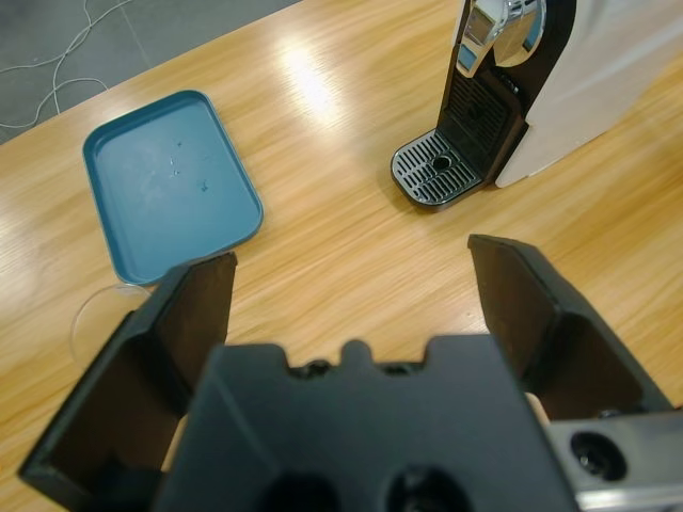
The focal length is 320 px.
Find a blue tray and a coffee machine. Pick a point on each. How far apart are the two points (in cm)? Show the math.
Blue tray: at (176, 200), depth ≈ 36.9 cm
Coffee machine: at (546, 74), depth ≈ 21.2 cm
Gap in the image plane ≈ 33.8 cm
Depth gap = 36.9 - 21.2 = 15.7 cm
Distance = √(gap in the image plane² + depth gap²) = √(33.8² + 15.7²) = 37.3 cm
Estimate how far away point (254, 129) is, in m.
0.40
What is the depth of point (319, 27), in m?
0.45
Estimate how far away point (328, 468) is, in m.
0.04
